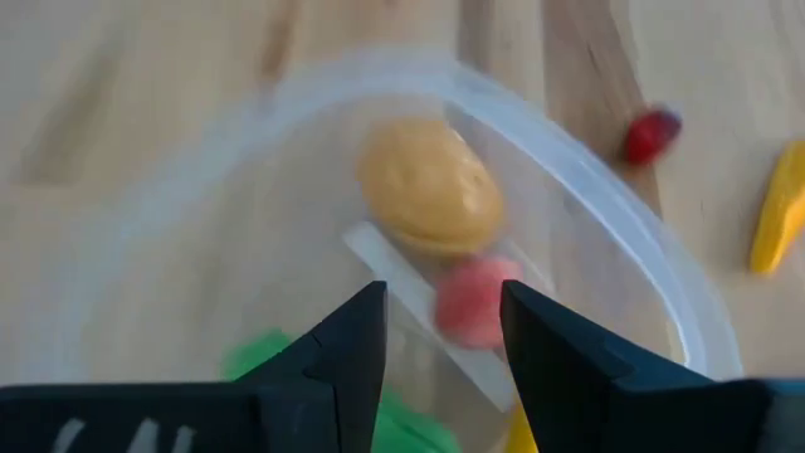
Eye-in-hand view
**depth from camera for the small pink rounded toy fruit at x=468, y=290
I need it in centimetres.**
14.5 cm.

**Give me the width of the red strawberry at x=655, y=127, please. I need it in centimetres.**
1.6 cm.

